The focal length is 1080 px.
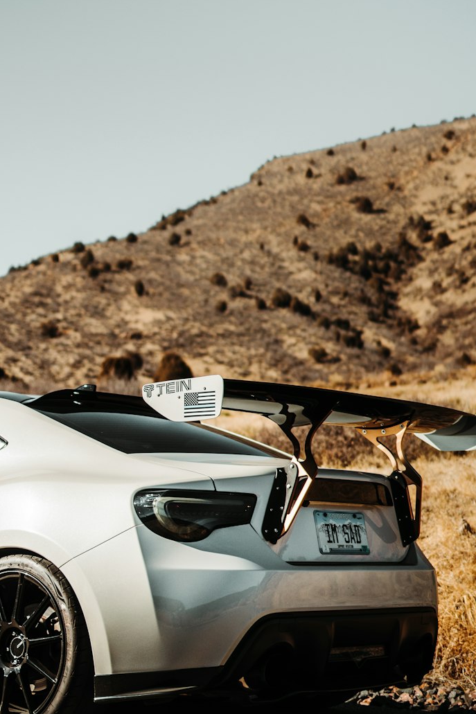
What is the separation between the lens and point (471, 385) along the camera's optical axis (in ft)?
115

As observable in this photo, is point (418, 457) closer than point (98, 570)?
No

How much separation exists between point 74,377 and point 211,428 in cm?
4286

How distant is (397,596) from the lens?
4.93 metres

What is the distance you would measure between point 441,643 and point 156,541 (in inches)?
125

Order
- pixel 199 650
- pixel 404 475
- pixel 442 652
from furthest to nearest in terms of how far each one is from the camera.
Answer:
pixel 442 652, pixel 404 475, pixel 199 650

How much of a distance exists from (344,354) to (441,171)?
2641 cm

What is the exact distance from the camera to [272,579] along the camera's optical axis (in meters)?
4.42

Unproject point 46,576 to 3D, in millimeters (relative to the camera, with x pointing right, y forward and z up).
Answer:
(-809, 4536, -926)

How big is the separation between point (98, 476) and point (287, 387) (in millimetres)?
912

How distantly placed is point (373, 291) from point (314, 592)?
59.5 meters

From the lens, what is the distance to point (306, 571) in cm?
454

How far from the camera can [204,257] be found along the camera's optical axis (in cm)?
6543

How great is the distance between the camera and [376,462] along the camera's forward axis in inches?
581

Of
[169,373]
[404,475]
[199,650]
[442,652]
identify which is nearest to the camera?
[199,650]

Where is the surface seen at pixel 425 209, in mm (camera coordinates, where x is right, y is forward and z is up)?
(12468, 71736, 9804)

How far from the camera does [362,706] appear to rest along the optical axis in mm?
6042

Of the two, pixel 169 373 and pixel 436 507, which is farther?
pixel 169 373

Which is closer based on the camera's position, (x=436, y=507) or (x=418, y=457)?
(x=436, y=507)

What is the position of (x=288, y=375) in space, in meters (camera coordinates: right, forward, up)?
(2.39, 50.97, -0.88)

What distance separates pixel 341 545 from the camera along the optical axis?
15.7 feet

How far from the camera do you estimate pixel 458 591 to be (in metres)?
7.75

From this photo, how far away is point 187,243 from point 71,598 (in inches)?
2520
